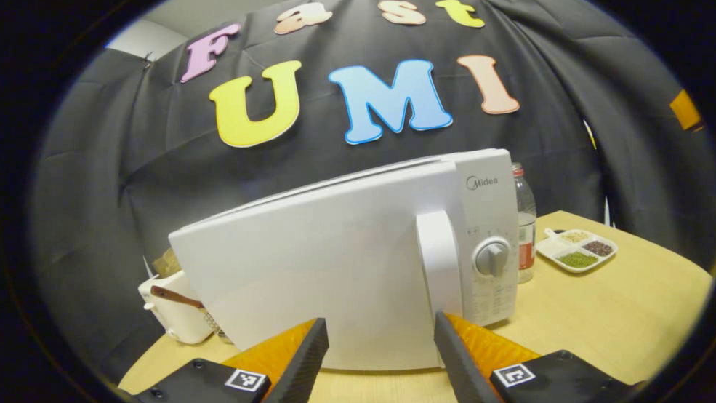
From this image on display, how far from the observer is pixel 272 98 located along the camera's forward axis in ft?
2.317

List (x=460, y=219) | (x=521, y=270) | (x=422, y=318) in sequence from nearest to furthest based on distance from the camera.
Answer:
1. (x=460, y=219)
2. (x=422, y=318)
3. (x=521, y=270)

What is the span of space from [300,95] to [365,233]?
2.402 ft

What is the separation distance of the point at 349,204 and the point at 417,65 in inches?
32.90

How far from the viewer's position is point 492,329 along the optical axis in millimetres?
256

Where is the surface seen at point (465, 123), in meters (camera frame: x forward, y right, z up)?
(0.738, 0.383, 0.331)

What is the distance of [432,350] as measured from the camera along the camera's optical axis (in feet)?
0.616

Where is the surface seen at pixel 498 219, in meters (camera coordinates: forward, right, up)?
(0.217, 0.150, -0.020)

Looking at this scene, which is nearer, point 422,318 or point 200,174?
point 422,318

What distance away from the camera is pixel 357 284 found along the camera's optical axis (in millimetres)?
180

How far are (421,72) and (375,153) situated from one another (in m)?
0.408

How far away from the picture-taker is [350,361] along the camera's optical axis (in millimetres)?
213

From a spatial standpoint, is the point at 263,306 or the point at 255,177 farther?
the point at 255,177

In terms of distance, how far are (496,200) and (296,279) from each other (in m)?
0.215

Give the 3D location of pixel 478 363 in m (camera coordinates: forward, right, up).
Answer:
(0.069, 0.053, -0.081)

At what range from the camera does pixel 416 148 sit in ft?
2.469

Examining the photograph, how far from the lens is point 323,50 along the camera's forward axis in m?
0.702

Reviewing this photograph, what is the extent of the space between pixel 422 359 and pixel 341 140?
70.1cm

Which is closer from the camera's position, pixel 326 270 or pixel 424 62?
pixel 326 270

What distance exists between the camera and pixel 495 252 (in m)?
0.216

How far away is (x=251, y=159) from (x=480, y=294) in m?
0.745

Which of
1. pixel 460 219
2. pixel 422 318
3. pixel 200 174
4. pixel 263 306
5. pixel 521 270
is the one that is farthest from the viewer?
pixel 200 174

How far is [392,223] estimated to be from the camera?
164 millimetres
